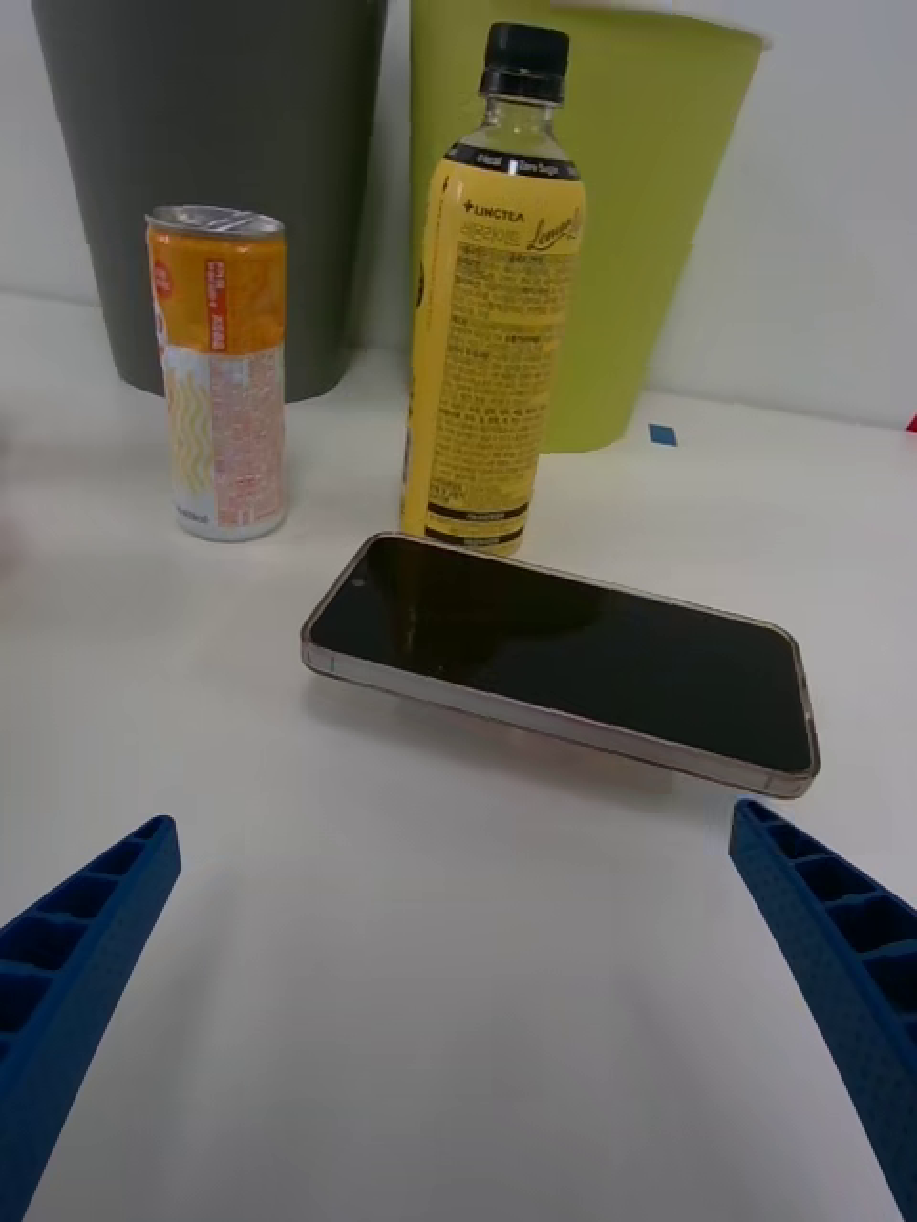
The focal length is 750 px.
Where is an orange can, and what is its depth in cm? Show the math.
Location: (216, 373)
Opposite edges: (216, 209), (216, 541)
Span in pixels = 541 - 209 = 332 px
Actual span ≈ 13.8 cm
Depth = focal length · actual span / span in pixels = 750 · 13.8 / 332 = 31.2 cm
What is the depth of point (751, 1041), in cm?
18.8
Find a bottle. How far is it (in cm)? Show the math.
Location: (495, 325)
Opposite edges: (418, 278), (570, 298)
Span in pixels = √((570 - 418)² + (298 - 278)²) = 153 px
Actual span ≈ 6.2 cm
Depth = focal length · actual span / span in pixels = 750 · 6.2 / 153 = 30.4 cm
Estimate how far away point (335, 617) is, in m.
0.246
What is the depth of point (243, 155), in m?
0.396
